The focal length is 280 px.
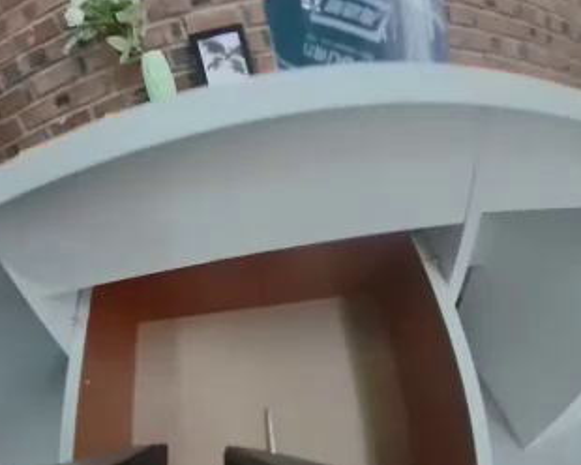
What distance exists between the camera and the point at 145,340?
269mm

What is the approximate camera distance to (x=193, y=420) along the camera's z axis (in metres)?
0.22

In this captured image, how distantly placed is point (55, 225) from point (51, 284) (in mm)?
47

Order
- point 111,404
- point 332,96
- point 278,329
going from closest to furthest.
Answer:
point 332,96 → point 111,404 → point 278,329

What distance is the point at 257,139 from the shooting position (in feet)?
0.44

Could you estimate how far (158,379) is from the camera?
9.55 inches

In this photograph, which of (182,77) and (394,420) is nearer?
(394,420)

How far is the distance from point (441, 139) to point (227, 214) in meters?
0.12

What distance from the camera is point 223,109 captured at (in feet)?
0.27

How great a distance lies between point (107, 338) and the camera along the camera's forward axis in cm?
20.8

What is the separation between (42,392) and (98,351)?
0.55 metres

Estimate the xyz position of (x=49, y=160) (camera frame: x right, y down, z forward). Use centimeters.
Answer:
(-7.5, -2.9, 7.3)

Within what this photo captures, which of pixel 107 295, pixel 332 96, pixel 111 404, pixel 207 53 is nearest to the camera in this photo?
pixel 332 96

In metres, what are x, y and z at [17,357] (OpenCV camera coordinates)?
(-0.594, 0.249, 0.392)

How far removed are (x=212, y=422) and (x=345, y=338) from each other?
0.16 m

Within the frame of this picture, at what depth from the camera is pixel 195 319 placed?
28.8 cm

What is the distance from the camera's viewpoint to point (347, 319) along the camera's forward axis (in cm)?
29.2

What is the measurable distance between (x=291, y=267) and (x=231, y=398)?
14.0 centimetres

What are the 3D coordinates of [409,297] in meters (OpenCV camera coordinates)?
(0.101, 0.050, 0.239)

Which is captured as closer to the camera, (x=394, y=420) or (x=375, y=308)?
(x=394, y=420)

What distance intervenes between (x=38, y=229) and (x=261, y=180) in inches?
5.06

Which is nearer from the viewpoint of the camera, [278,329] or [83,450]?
[83,450]

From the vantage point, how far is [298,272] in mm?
272
